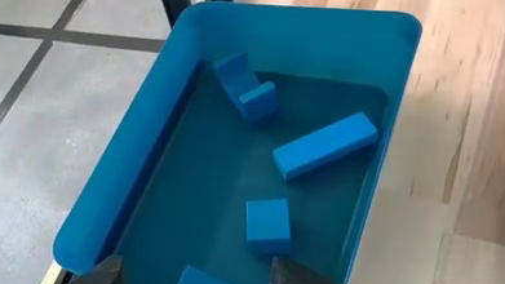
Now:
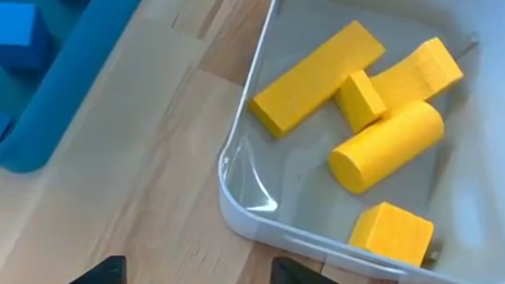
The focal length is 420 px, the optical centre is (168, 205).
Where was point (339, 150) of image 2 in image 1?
out of view
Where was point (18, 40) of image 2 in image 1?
[276, 235]
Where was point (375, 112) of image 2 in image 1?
out of view
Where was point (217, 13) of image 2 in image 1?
[456, 175]
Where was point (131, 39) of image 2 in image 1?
[371, 212]
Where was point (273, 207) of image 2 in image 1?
out of view
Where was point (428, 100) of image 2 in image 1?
out of view
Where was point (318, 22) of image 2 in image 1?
out of view
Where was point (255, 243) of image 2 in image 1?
out of view
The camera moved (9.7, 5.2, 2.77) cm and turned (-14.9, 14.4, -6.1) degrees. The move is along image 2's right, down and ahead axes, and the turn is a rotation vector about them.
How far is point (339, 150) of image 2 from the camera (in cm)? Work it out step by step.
In image 1: out of view, so can't triangulate
Estimated depth ≈ 24.2 cm
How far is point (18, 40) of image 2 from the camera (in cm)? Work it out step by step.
In image 1: (276, 235)
Lens distortion: small
With the camera's turn undone = (276, 235) rotated by (14.9, -14.4, 6.1) degrees = (171, 131)
Shift in x = 171 - 18 = 153 px
Pixels from centre = 171 - 168 = 3 px
Depth = (focal length × move right - pixels from centre × move ahead) / shift = (420 × 9.7 - 3 × 2.77) / 153 = (4074 - 8.31) / 153 = 4065.69 / 153 = 26.6 cm
